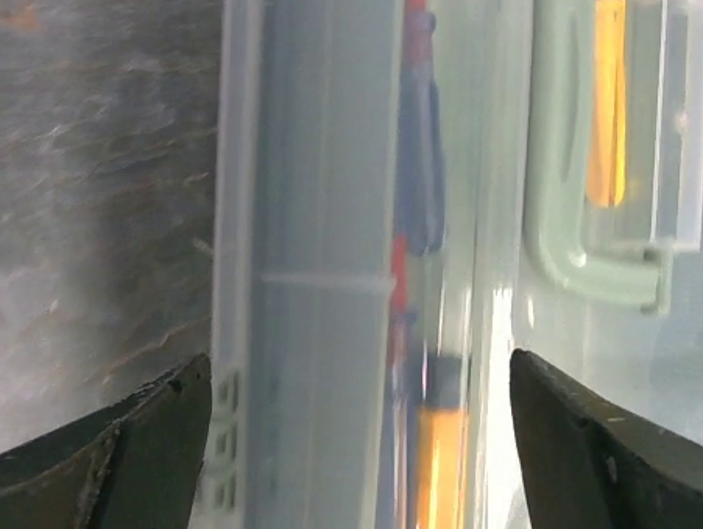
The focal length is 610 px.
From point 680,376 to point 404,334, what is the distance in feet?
0.334

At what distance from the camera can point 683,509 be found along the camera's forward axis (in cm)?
6.6

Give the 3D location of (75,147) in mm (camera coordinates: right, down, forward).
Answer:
(-139, -59, 314)

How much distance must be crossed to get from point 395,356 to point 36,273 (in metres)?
0.203

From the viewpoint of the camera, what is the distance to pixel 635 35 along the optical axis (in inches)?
7.42

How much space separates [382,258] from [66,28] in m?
0.222

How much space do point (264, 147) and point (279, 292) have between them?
5.3 cm

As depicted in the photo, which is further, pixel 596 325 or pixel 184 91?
pixel 184 91

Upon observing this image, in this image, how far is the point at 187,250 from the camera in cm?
33.7

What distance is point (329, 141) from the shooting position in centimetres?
21.4

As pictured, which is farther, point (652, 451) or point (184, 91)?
point (184, 91)

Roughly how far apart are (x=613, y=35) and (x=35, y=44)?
26.7cm

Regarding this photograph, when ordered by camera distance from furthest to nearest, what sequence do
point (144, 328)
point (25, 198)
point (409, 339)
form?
point (144, 328)
point (25, 198)
point (409, 339)

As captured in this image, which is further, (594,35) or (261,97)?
(261,97)

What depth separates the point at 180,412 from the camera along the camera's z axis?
12.5 cm

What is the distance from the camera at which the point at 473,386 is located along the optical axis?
213 millimetres

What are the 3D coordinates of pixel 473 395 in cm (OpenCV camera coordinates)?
(4.3, 4.6, 21.3)

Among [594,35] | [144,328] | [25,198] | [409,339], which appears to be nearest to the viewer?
[594,35]

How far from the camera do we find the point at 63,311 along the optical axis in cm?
31.1

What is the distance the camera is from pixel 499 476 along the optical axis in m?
0.218

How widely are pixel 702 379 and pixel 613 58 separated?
11.9 cm

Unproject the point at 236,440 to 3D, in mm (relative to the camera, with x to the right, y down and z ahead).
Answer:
(-43, 66, 228)

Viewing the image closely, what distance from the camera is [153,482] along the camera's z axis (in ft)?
0.357
